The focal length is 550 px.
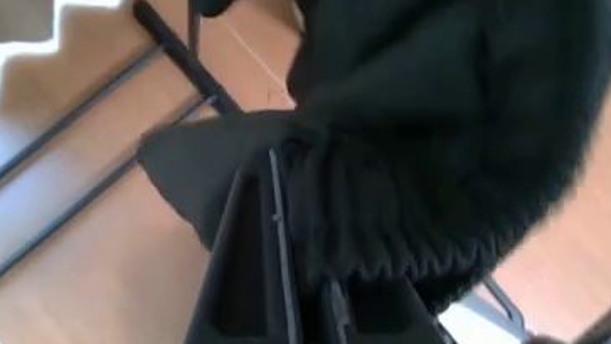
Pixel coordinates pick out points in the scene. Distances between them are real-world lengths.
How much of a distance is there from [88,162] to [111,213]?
0.410 feet

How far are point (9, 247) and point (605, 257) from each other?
4.483 ft

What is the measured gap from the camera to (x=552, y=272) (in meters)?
1.344

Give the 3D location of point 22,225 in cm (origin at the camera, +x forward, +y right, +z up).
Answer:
(113.5, -61.3, -11.4)

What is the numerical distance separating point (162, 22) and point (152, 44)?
5.5 cm

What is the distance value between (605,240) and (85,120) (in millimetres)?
1251

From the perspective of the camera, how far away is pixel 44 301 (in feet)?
3.662

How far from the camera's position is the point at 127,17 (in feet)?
4.141

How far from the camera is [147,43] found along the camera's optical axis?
1261mm

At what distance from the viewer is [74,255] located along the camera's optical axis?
1148 millimetres

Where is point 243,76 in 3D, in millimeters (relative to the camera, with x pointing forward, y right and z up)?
(1290, -148, 222)

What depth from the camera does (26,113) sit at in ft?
3.857

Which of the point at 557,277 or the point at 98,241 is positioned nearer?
the point at 98,241

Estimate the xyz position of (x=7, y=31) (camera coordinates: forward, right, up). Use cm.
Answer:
(106.7, -60.1, 28.5)

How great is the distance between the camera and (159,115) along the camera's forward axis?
1.234 meters

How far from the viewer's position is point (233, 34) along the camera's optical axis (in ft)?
4.289

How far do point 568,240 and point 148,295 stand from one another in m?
0.985

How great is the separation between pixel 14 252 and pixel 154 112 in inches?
16.95

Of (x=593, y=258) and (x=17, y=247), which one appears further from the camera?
(x=593, y=258)

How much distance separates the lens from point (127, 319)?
1141 mm
